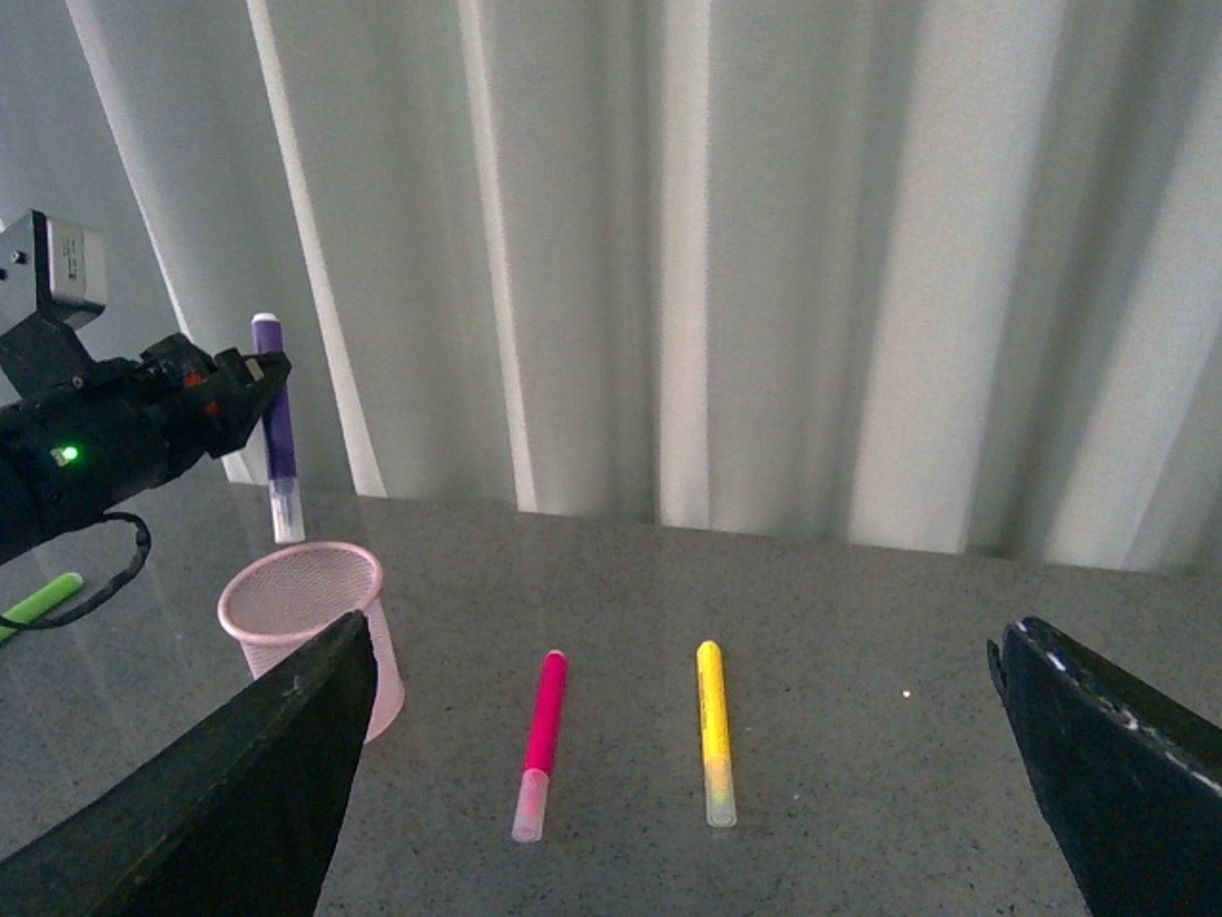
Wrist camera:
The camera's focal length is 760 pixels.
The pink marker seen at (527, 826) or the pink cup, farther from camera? The pink cup
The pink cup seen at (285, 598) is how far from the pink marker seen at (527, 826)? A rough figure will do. Around 20 cm
